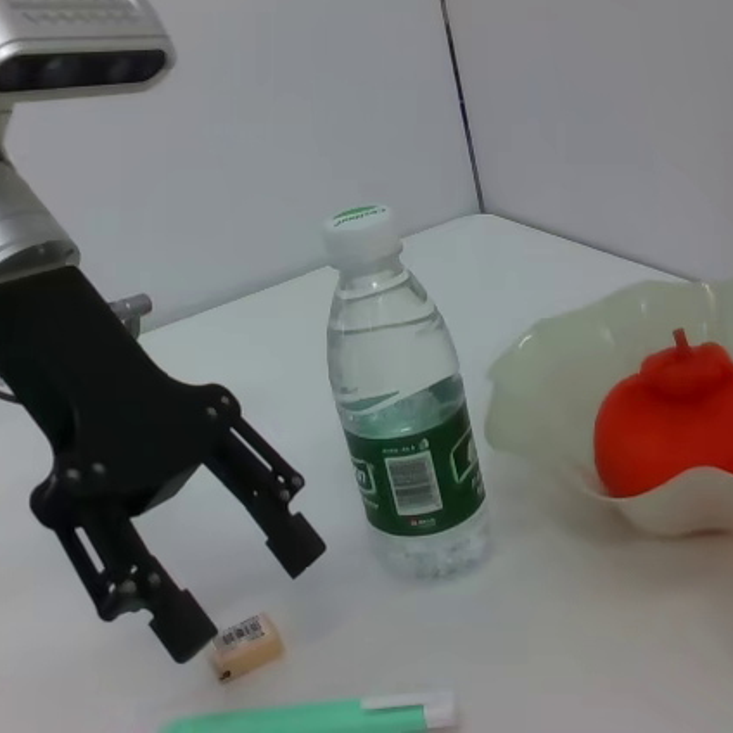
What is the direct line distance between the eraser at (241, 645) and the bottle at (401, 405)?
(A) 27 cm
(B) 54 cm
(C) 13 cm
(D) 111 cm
(C) 13 cm
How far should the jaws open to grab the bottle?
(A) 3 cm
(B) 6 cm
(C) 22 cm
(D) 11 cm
(B) 6 cm
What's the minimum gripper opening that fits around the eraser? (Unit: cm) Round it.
2 cm
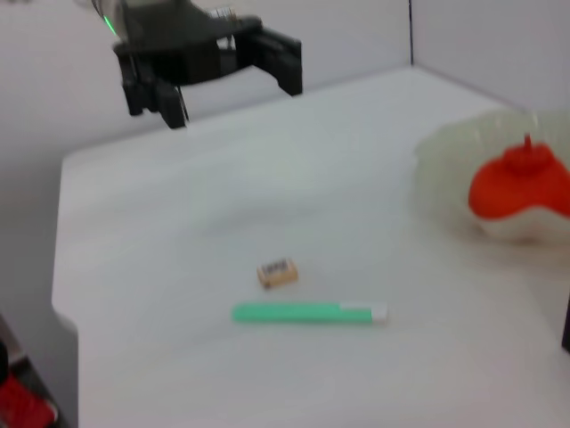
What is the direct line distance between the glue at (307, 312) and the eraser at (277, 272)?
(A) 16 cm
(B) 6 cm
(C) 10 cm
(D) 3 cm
(B) 6 cm
